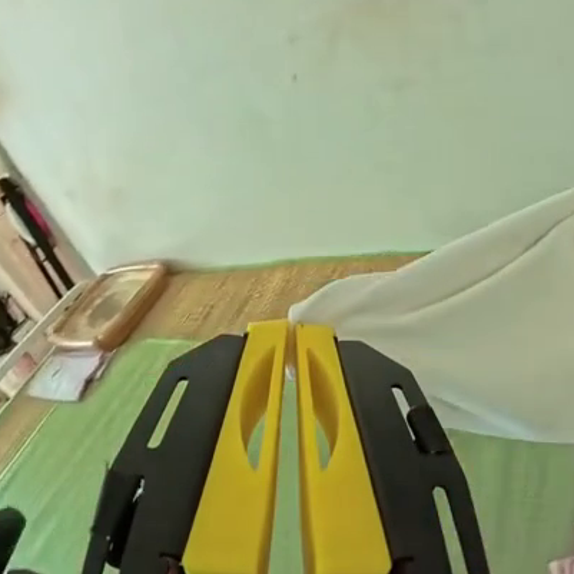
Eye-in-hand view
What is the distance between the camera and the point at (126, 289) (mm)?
1132 mm
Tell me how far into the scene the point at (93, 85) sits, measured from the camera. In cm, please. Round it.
87 cm
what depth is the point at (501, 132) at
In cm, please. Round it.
61 cm
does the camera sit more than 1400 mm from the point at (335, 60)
no
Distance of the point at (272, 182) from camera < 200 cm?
yes
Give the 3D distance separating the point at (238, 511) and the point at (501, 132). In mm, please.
729 mm
